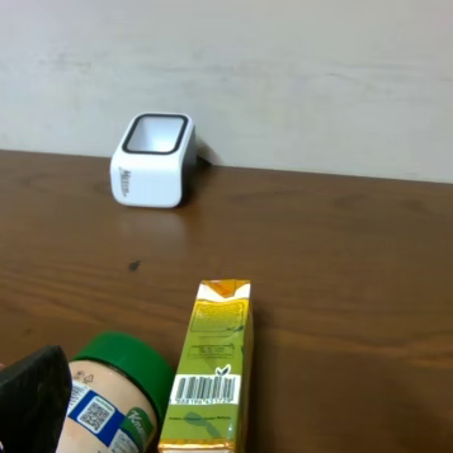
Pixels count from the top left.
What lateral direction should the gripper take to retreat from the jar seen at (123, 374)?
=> right
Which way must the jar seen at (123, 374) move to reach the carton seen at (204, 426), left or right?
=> right
